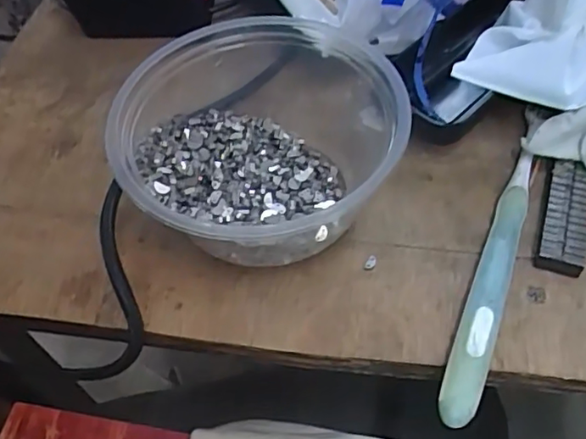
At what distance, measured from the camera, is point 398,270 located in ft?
0.81

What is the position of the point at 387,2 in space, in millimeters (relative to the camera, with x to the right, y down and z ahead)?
(44, -101, 274)

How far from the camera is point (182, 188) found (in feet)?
0.76

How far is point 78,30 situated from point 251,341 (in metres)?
0.23

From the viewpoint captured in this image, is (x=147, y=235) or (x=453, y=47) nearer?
(x=147, y=235)

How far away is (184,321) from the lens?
24.1 cm

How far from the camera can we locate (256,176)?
9.85 inches

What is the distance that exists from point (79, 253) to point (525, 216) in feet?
0.64

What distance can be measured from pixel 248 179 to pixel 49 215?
0.327 ft

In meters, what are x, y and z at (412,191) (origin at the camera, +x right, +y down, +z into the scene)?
(0.055, -0.013, 0.271)

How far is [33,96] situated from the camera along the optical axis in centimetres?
32.2

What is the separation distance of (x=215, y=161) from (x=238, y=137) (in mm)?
20

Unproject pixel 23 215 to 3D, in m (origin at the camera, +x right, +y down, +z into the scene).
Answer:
(-0.126, -0.002, 0.278)

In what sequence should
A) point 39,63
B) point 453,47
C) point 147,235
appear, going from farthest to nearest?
point 39,63, point 453,47, point 147,235

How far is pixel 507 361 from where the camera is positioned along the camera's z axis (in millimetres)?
221

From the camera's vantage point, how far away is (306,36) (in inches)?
10.17

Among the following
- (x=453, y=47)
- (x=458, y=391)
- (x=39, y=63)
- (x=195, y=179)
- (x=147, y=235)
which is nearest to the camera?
(x=458, y=391)

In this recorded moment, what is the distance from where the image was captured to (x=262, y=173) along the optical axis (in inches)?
9.92

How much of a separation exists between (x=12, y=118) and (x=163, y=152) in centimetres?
12.5

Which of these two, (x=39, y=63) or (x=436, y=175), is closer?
(x=436, y=175)

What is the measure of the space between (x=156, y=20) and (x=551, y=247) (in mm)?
237

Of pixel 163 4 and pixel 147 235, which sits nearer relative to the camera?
pixel 147 235

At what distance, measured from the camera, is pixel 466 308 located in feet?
0.74
